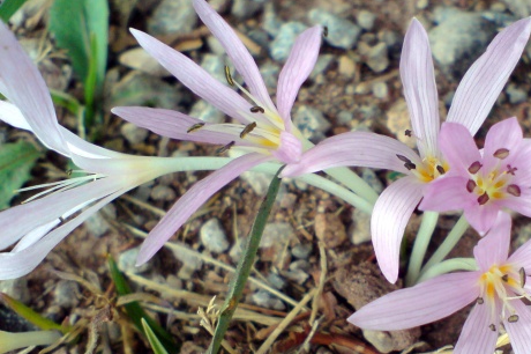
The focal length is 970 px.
the gray stone at (x=460, y=41) grasp width (meters)	0.013
the flower petal at (x=354, y=154) grip opening (meters)	0.005
the purple-veined petal at (x=420, y=88) physical width (meters)	0.005
longest side of the purple-veined petal at (x=420, y=88) (meters)	0.022
the purple-veined petal at (x=420, y=88) depth estimate (meters)	0.156
